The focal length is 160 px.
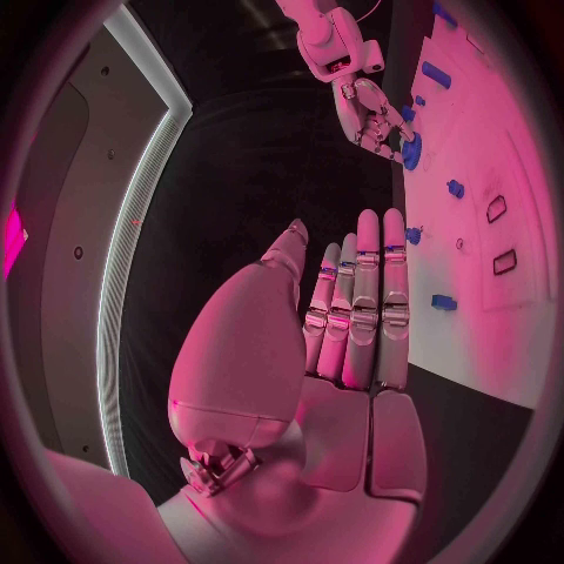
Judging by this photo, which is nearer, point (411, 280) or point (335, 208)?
point (411, 280)

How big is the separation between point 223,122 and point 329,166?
73.1cm

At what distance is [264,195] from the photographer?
65.7 cm

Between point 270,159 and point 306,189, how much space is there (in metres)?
0.229

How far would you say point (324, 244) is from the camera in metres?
0.589

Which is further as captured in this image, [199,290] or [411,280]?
[199,290]

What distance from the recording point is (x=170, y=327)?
0.671m

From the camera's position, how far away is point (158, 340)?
0.680 metres

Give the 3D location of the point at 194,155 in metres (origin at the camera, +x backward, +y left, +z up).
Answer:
(-0.788, 0.566, 0.643)

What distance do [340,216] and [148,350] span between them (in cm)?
113.0

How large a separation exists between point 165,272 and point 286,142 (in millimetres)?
826

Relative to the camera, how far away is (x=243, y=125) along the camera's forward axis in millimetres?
744

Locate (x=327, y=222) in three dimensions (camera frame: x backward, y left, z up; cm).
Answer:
(-59.6, -16.7, 19.0)

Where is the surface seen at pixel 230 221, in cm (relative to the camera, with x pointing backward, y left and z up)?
(-67.0, 23.9, 22.1)

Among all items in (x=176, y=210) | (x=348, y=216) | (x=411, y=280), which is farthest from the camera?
(x=176, y=210)

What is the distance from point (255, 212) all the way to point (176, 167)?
71.7cm

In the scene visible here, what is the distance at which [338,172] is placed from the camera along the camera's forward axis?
2.010ft

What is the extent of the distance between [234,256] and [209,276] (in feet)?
0.447

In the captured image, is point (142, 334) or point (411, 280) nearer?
point (411, 280)

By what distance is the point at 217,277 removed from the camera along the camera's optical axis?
649mm

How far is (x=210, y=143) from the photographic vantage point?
772mm

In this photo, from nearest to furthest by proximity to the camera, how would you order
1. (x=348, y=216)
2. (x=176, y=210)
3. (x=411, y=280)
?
1. (x=411, y=280)
2. (x=348, y=216)
3. (x=176, y=210)

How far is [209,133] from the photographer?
0.792 m
